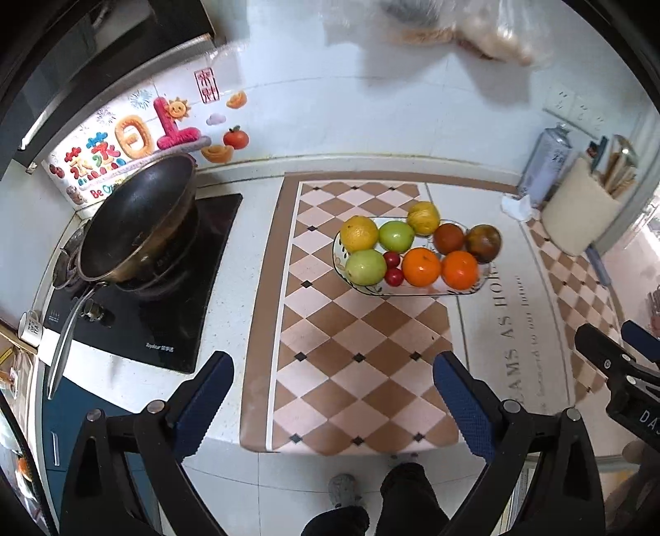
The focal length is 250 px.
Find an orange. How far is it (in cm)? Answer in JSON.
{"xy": [423, 266], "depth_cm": 36.0}
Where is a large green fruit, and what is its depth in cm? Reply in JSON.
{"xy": [365, 266], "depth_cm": 36.0}
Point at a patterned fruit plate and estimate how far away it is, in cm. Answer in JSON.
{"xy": [340, 255], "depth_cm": 41.5}
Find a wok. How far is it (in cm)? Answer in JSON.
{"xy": [134, 224], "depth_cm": 43.1}
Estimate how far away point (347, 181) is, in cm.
54.4
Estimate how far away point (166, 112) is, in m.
0.387
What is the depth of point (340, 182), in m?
0.543
